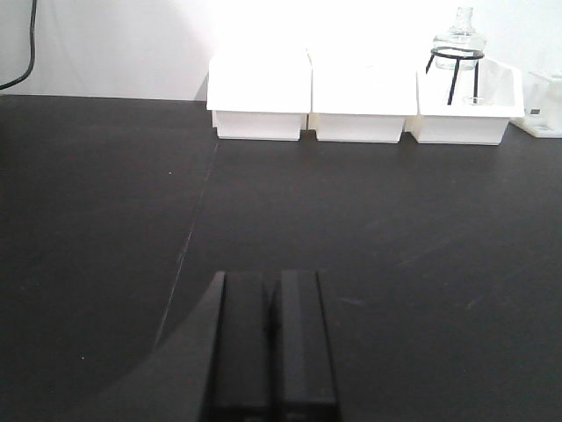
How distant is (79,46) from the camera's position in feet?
2.640

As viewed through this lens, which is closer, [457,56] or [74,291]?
[74,291]

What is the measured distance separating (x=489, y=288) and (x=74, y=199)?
43.2 cm

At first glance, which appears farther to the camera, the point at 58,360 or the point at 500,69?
the point at 500,69

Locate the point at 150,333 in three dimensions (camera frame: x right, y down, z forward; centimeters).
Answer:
(-8.8, 10.3, 32.3)

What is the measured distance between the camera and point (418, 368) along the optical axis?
0.302 metres

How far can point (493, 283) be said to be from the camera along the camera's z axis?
386 mm

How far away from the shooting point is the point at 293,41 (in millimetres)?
809

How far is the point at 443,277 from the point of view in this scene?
39.1 cm

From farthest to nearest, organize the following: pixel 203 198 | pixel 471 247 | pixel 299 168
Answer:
pixel 299 168, pixel 203 198, pixel 471 247

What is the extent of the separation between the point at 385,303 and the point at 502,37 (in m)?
0.676

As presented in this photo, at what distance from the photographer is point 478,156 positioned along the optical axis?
25.26 inches

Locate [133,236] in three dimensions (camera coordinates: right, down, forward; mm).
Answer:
(-135, 44, 432)

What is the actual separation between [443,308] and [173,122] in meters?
0.527

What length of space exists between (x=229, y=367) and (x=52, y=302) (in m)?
0.317

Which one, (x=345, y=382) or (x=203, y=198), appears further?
(x=203, y=198)

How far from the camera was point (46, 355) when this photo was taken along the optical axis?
0.302 metres

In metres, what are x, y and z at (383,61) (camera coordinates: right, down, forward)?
(0.196, -0.229, 0.763)

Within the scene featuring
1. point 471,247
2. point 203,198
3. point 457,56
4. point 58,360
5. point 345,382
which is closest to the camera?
point 345,382

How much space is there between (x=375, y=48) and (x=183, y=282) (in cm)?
62.3

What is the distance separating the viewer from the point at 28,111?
0.756 metres

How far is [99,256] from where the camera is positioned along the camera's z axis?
40.3 centimetres

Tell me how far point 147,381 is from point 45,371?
0.268 m
